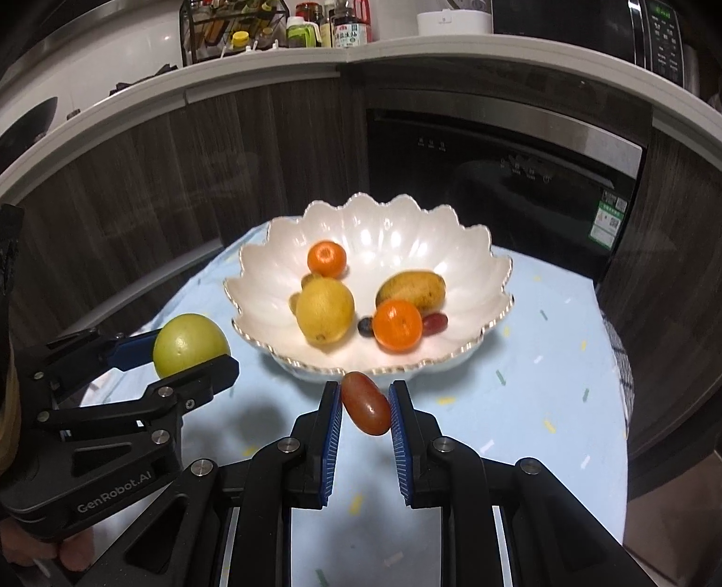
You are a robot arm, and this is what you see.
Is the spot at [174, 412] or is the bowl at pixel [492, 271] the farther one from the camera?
the bowl at pixel [492, 271]
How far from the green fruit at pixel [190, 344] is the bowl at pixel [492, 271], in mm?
about 271 millimetres
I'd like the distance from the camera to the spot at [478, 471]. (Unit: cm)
about 6.2 centimetres
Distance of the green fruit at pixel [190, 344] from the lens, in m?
about 0.128 metres
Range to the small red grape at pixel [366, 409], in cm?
about 10.7 centimetres
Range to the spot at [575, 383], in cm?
about 21.7 centimetres
